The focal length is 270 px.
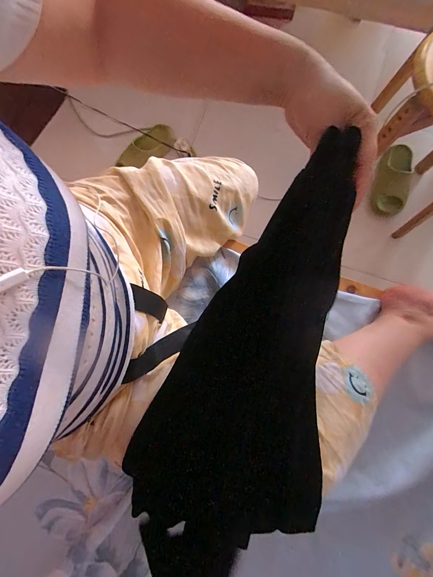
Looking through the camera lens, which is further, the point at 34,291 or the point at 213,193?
the point at 213,193

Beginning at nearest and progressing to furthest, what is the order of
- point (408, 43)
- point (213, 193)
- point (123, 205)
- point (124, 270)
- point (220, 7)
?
point (220, 7) < point (124, 270) < point (123, 205) < point (213, 193) < point (408, 43)

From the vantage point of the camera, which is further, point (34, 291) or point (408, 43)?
point (408, 43)

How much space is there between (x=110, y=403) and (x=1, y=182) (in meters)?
0.281

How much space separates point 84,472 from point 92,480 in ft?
0.066

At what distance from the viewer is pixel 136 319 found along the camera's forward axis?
0.342 metres

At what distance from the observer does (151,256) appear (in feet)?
1.391

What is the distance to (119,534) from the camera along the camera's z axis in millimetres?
455

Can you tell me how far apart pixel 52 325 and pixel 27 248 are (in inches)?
2.37

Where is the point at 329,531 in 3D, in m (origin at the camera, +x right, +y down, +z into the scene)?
(0.195, 0.419, 0.463)

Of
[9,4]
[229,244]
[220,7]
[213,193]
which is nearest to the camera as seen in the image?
[9,4]

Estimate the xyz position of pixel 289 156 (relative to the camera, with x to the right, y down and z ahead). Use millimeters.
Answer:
(288, -523, 1069)

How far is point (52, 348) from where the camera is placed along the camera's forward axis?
20.8 centimetres

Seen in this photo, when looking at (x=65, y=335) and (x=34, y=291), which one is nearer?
(x=34, y=291)

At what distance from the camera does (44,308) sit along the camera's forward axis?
0.200 meters

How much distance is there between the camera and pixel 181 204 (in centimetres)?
45.8

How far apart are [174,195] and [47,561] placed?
65.2 centimetres

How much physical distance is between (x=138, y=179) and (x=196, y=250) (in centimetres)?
14.8

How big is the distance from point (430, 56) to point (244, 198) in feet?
1.782

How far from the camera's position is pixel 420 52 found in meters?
0.612

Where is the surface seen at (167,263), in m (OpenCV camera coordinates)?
(-0.083, -0.042, 0.453)

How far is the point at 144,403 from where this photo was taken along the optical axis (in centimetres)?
35.6

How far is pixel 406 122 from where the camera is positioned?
24.20 inches
